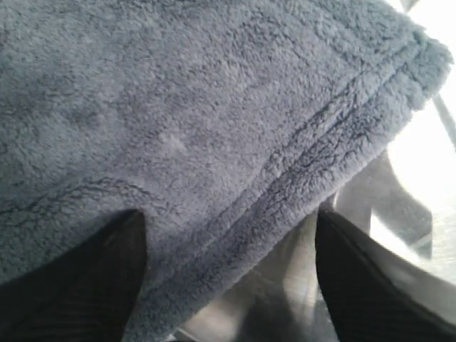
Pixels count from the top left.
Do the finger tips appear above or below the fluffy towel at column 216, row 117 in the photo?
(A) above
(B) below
B
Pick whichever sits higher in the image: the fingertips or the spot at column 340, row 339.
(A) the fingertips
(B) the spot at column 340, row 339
A
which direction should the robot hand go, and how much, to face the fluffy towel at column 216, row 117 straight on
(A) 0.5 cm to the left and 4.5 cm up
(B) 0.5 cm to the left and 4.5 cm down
A
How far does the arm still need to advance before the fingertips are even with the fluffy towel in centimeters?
1.2 cm
